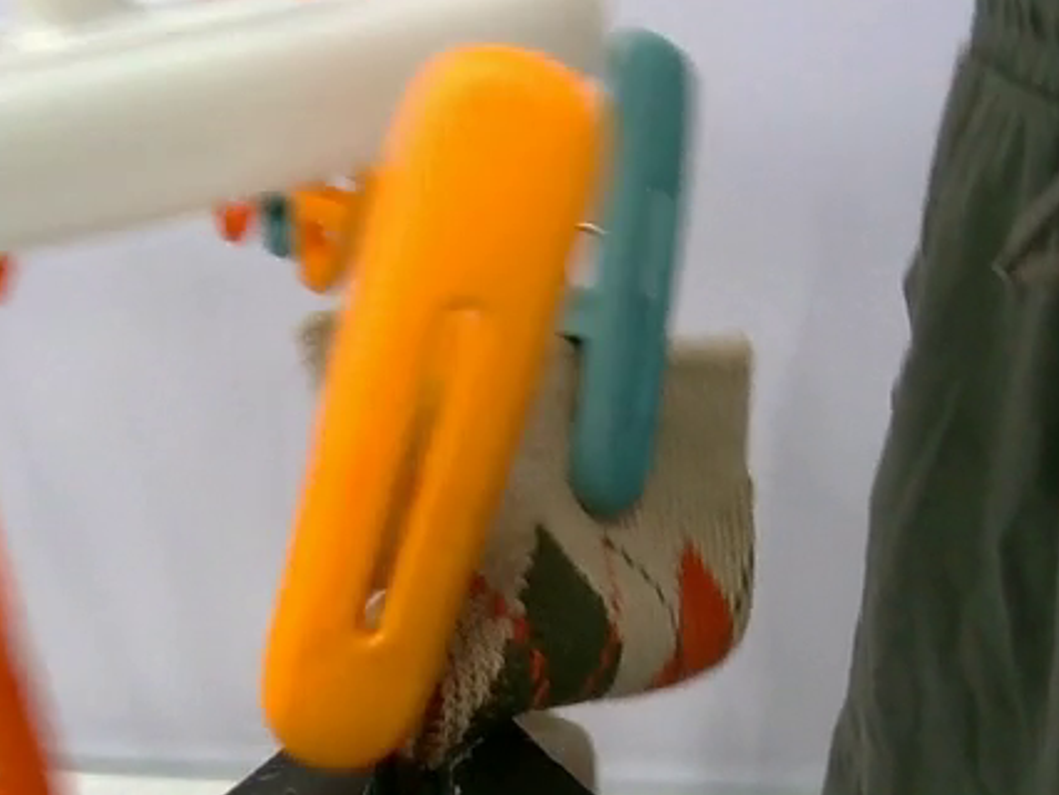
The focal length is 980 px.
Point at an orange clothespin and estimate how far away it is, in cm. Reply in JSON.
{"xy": [490, 155], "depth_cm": 6.6}
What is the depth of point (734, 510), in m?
0.108
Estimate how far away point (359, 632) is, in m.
0.078
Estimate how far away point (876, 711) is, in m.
0.368
